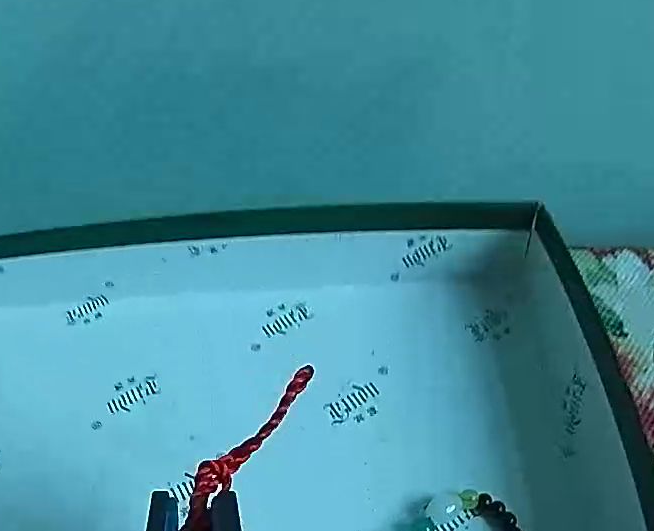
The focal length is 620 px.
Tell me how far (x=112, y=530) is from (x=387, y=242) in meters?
0.132

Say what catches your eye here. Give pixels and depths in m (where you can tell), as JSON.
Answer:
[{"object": "red cord charm", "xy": [245, 455]}, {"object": "green-rimmed box", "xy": [614, 394], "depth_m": 0.157}]

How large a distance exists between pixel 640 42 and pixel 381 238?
153 mm

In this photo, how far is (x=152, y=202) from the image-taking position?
0.891 ft

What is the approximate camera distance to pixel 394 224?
0.215 metres

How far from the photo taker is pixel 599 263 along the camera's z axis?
9.61 inches

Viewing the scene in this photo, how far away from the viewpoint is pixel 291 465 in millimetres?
174

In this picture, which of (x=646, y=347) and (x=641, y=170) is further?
(x=641, y=170)

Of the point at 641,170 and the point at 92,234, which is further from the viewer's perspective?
the point at 641,170

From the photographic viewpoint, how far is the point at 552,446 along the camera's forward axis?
0.177m

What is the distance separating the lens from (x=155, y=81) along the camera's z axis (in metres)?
0.235

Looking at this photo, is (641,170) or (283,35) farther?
(641,170)

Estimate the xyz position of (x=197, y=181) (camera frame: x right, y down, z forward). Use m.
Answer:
(-0.056, -0.038, 0.268)

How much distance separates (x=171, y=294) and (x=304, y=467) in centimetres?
8.8

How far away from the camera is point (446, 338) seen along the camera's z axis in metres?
0.210

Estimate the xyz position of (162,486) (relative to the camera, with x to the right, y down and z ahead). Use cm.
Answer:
(-4.7, 6.5, 16.9)

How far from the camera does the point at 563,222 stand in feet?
0.968

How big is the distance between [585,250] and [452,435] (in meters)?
0.118
